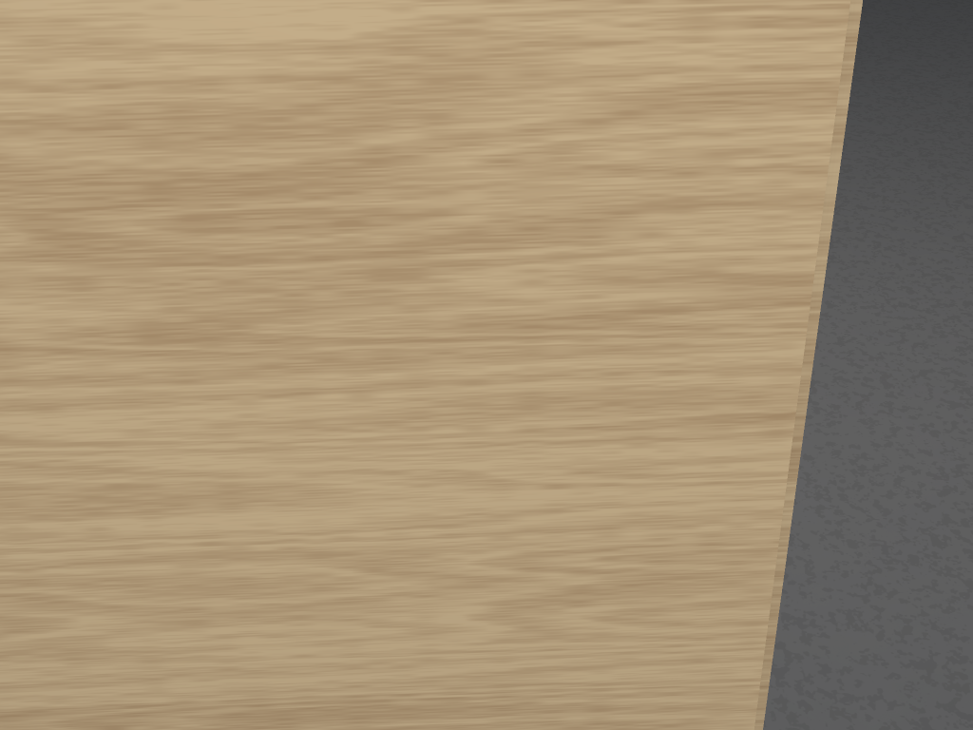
What's the depth of the point at (833, 329) in this frame? I need it in mm. -> ~1440 millimetres
What's the camera's distance to the point at (770, 711)? I need it in mm. -> ~965 millimetres
Give me the depth of the point at (840, 108). I need it in mm. -> ~505 millimetres
Of the point at (178, 181) and the point at (151, 540), which one is farther from the camera? -> the point at (151, 540)
